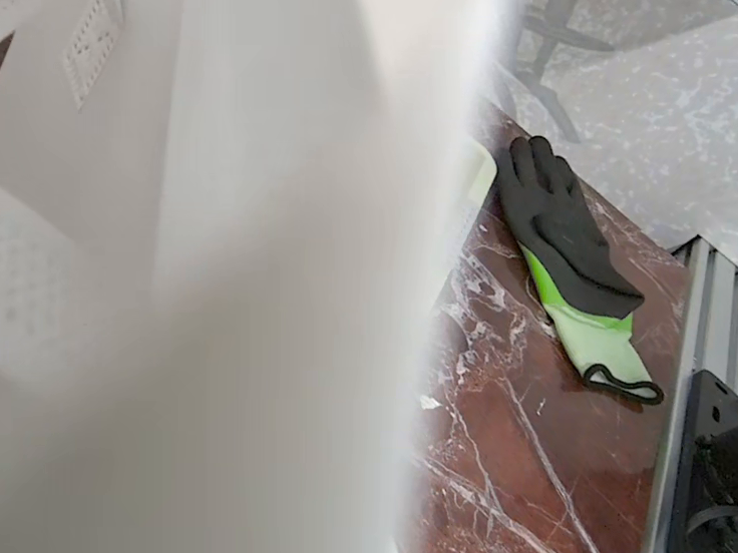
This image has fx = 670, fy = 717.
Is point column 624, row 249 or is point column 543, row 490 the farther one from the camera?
point column 624, row 249
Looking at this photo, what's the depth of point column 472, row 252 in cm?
60.4 centimeters
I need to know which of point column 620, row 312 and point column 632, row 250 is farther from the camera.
point column 632, row 250
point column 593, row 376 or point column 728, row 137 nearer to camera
point column 593, row 376
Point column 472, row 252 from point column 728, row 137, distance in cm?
34.1 centimeters
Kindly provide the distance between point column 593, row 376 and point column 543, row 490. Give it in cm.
11.6 centimeters
